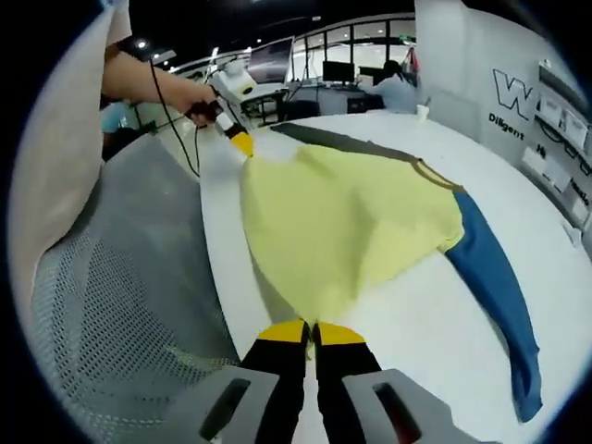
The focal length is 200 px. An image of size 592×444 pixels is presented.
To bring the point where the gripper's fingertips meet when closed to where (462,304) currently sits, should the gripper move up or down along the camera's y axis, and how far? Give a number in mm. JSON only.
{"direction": "down", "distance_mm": 27}

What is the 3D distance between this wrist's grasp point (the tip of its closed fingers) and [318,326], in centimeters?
3.2

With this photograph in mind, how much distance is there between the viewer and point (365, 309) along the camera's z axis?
0.17 metres

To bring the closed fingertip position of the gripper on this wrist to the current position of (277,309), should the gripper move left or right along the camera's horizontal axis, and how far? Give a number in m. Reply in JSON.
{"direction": "left", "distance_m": 0.040}

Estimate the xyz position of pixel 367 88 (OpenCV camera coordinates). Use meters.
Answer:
(0.684, -1.623, 1.702)

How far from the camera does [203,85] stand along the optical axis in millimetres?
254

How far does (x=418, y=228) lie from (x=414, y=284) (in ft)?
0.26

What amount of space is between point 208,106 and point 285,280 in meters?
0.33

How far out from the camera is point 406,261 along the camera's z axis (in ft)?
0.66

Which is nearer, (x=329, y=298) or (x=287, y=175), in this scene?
(x=329, y=298)

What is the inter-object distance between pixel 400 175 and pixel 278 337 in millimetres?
354

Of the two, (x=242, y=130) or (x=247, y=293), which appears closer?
(x=247, y=293)

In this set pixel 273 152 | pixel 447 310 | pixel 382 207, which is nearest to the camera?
pixel 447 310

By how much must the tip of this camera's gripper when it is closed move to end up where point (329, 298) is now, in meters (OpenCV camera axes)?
(0.009, 0.005, 0.041)

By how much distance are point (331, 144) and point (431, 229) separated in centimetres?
32.5

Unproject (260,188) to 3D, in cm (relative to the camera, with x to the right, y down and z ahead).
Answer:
(-7.4, -6.8, 29.7)

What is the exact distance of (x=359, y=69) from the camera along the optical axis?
113.82 inches

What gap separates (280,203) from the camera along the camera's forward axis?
0.904 feet

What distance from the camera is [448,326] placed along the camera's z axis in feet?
0.47

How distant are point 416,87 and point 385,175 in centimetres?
251.9

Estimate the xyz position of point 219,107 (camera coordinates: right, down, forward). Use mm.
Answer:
(-154, -217, 268)

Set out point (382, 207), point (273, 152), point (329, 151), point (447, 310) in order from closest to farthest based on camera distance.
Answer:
point (447, 310) → point (382, 207) → point (329, 151) → point (273, 152)

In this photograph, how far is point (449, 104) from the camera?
1.59m

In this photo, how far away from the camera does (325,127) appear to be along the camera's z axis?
56.6 cm

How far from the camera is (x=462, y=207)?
0.27 m

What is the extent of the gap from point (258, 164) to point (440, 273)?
1.106 ft

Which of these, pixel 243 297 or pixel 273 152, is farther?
pixel 273 152
